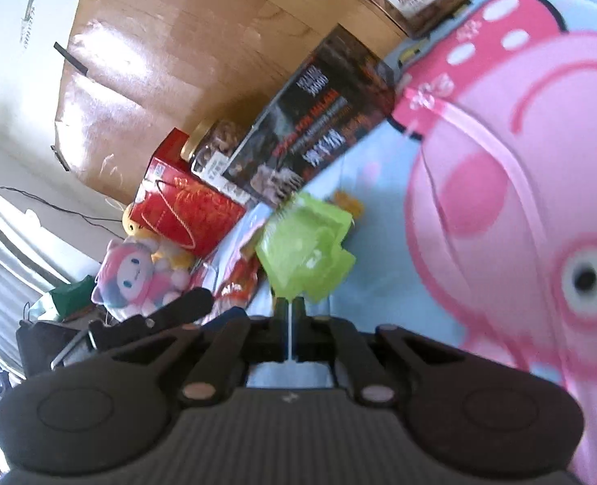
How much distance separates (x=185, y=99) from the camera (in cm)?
49.8

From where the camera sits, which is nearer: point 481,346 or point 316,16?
point 481,346

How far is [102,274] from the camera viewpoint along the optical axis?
53.0 centimetres

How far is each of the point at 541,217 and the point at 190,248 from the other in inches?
24.40

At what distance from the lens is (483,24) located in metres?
0.16

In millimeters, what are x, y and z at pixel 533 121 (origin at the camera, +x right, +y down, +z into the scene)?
(112, -56, 102)

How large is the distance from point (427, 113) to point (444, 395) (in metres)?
0.19

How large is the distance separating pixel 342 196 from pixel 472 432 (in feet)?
0.60

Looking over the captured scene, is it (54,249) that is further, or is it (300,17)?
(54,249)

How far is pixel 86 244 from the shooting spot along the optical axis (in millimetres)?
764

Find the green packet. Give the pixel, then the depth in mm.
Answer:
[306, 251], 174 mm

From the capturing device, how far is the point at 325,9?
0.35 m

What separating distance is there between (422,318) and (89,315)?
1025 millimetres

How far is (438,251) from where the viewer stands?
130 mm

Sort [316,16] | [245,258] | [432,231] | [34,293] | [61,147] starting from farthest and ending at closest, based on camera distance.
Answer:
1. [34,293]
2. [61,147]
3. [316,16]
4. [245,258]
5. [432,231]

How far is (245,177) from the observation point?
0.34m

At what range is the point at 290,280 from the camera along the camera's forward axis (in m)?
0.17

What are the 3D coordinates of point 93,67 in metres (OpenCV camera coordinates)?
(-0.418, -0.355, 0.436)

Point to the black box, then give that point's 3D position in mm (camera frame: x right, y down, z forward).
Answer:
[316,123], at (17, -107, 257)

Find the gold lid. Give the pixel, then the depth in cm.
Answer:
(193, 141), 42.6 cm
